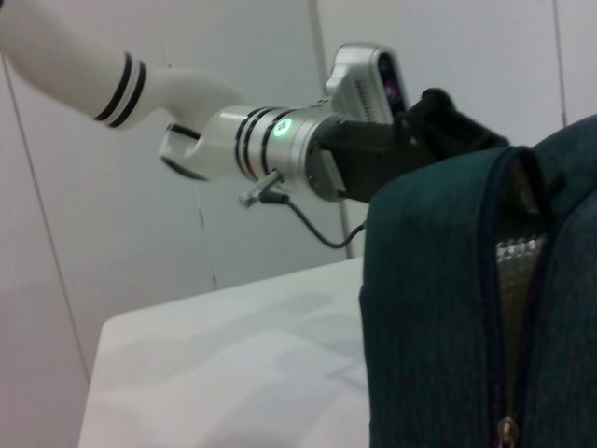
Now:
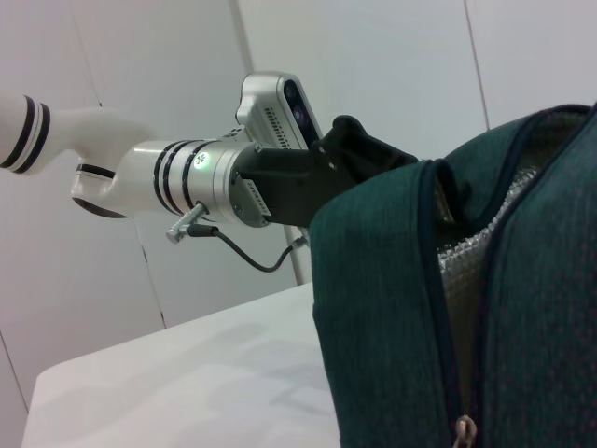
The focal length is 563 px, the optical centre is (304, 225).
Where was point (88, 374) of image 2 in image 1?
[153, 326]
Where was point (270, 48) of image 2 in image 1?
[348, 17]
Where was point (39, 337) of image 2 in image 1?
[100, 285]
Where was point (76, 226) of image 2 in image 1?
[143, 182]
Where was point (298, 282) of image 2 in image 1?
[349, 255]
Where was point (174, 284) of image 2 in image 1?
[230, 247]
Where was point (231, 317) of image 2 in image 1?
[291, 286]
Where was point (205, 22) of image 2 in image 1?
out of view
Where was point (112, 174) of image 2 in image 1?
[198, 135]
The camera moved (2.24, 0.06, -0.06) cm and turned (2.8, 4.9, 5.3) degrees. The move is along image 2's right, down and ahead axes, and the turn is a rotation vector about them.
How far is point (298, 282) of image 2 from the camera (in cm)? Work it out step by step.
Match in image 1: (349, 255)
Lens distortion: small
Corrected for the turn = (349, 255) rotated by (-2.8, -4.9, -5.3) degrees = (305, 280)
Disparity in x = 305 - 298 = 7 px, too small to triangulate
Depth ≈ 149.6 cm
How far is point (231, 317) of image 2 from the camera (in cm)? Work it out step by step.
Match in image 1: (291, 286)
Lens distortion: small
Corrected for the turn = (291, 286) rotated by (-2.8, -4.9, -5.3) degrees = (249, 318)
Disparity in x = 249 - 231 = 18 px
Pixels from centre = 249 - 304 = -55 px
Depth = (focal length * move right - pixels from centre * move ahead) / disparity = (563 * 2.24 - (-55) * (-0.06)) / 18 = (1261.12 - 3.3) / 18 = 1257.82 / 18 = 69.9 cm
